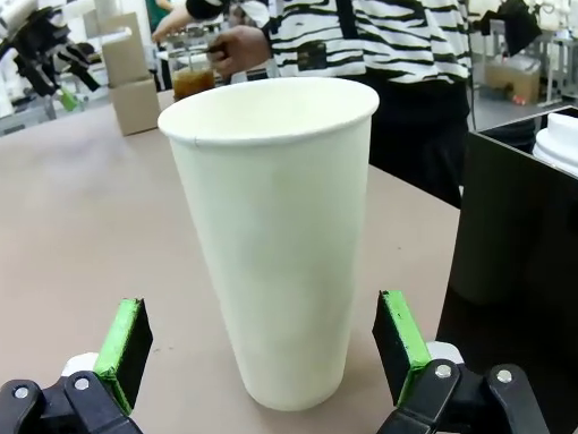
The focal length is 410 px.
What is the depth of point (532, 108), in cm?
339.7
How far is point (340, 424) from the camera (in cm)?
19.6
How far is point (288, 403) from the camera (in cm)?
20.6
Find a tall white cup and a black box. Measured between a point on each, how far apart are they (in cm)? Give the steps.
Tall white cup: at (272, 237), depth ≈ 14.7 cm
Black box: at (521, 260), depth ≈ 14.9 cm
Gap across the image ≈ 11.2 cm
Depth gap = 14.9 − 14.7 = 0.2 cm
Total distance = √(gap across the image² + depth gap²) = √(11.2² + 0.2²) = 11.2 cm
